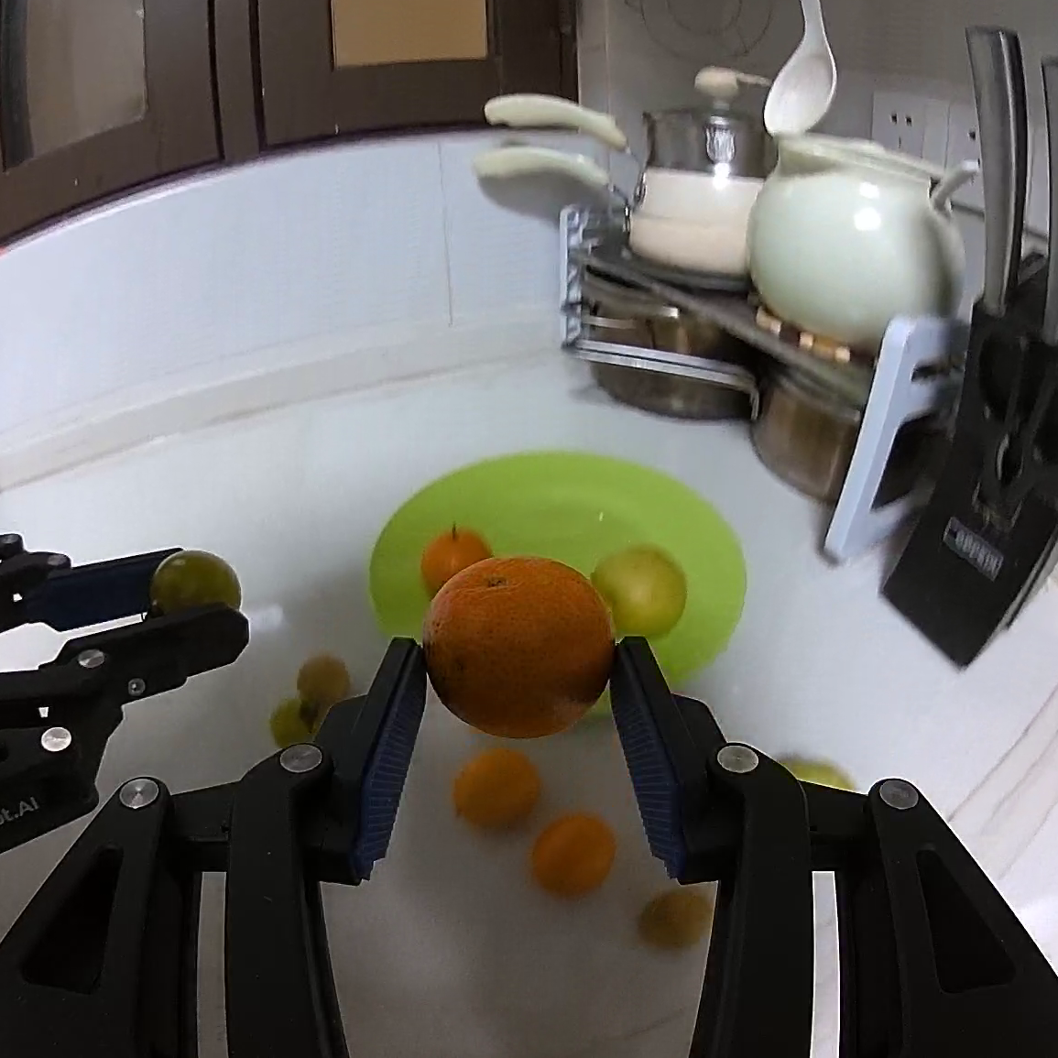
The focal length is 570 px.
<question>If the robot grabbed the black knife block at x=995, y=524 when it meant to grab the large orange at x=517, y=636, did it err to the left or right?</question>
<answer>Right.</answer>
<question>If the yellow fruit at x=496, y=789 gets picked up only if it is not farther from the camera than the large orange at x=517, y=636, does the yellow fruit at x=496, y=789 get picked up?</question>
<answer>No.</answer>
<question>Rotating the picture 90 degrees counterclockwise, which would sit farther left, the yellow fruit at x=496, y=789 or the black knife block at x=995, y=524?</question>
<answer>The black knife block.</answer>
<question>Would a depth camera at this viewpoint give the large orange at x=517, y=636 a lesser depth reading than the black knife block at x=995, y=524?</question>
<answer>Yes.</answer>
